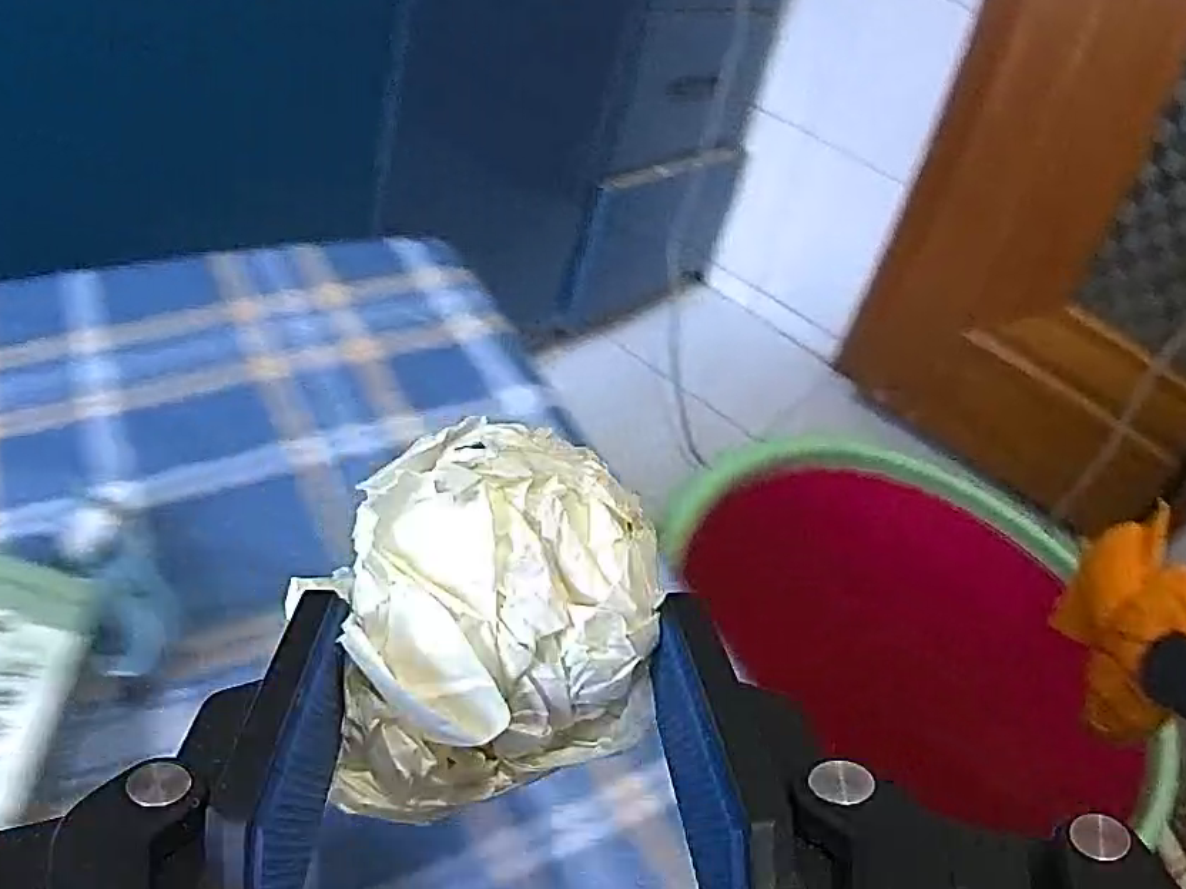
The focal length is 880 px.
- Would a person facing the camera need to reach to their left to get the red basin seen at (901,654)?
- Yes
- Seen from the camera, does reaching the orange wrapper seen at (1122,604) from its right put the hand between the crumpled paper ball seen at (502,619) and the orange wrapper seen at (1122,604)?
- No
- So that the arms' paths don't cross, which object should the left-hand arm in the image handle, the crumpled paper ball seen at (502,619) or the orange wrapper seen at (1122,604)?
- The crumpled paper ball
